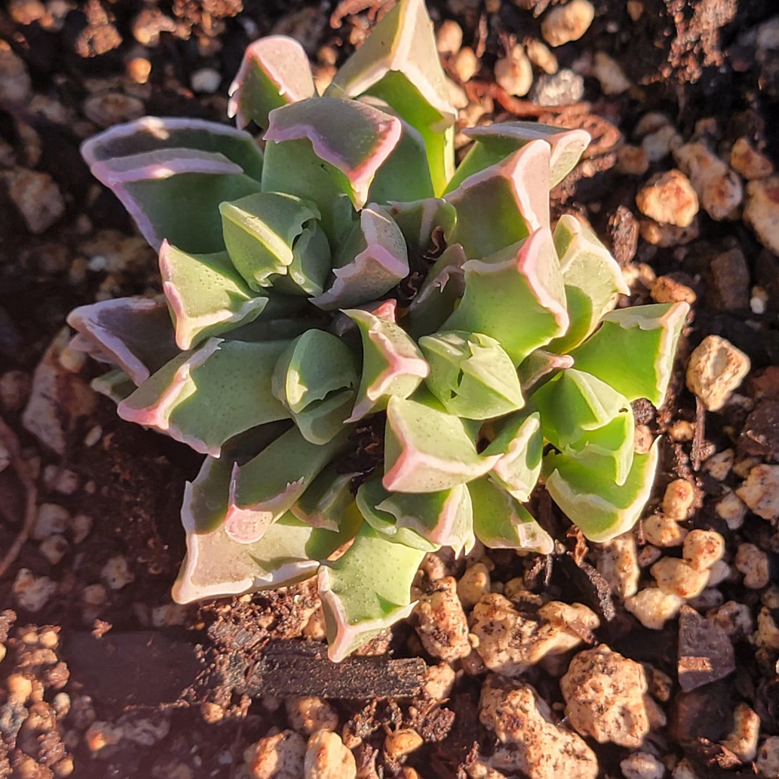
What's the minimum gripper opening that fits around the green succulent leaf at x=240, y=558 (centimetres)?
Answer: 1.2 centimetres
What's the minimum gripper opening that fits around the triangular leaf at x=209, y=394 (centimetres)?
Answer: 0.9 centimetres
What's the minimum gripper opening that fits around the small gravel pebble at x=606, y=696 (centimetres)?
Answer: 0.8 centimetres
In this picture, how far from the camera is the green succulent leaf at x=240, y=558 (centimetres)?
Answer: 9.9 centimetres
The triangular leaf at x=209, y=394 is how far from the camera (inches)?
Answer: 3.6 inches
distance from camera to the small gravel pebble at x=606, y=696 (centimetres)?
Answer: 10.7 centimetres
